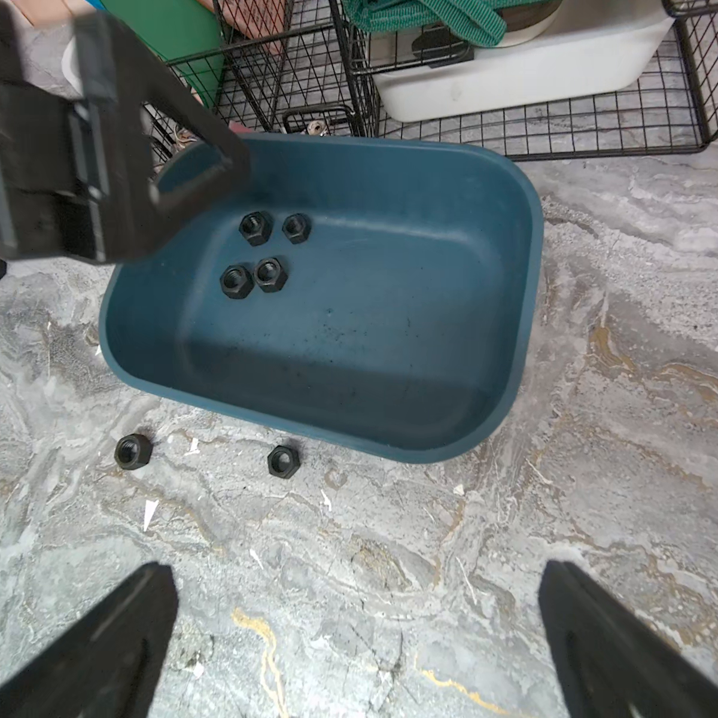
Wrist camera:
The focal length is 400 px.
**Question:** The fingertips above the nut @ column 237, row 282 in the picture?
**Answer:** No.

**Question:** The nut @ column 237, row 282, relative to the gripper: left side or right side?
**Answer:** Left.

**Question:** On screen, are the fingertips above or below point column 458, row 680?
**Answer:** Above.

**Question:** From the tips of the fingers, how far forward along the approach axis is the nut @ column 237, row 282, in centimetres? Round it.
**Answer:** 23 centimeters.

